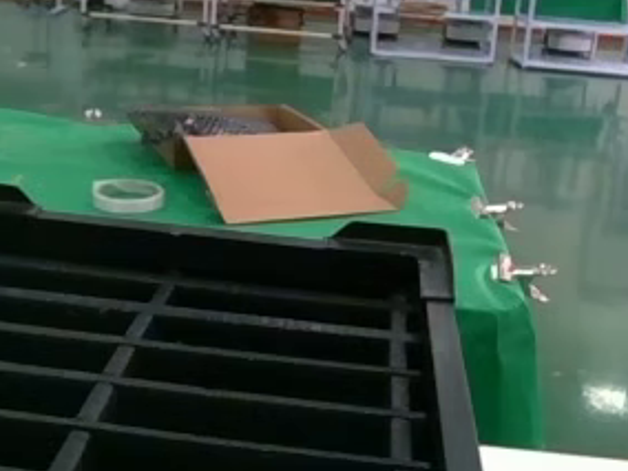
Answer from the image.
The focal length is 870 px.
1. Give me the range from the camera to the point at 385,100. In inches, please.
196.5in
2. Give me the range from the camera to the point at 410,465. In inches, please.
14.4in
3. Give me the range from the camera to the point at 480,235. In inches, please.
42.5in
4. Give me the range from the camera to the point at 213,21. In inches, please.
248.8in
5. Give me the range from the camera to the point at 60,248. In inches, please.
21.0in
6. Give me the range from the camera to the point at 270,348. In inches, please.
18.8in
